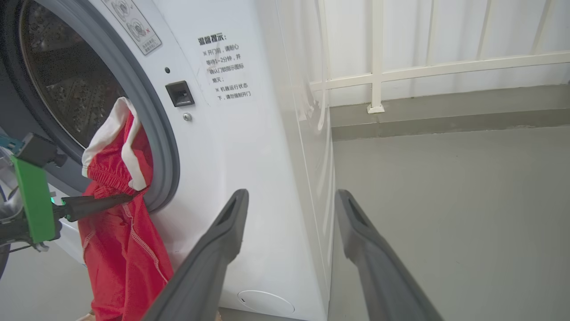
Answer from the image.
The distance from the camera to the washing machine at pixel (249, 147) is 0.184 metres.
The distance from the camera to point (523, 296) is 0.359 metres.
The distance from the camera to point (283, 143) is 0.176 metres.
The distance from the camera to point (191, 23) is 0.139 metres.
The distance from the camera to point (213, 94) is 0.164 metres.
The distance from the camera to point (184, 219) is 0.308 metres.
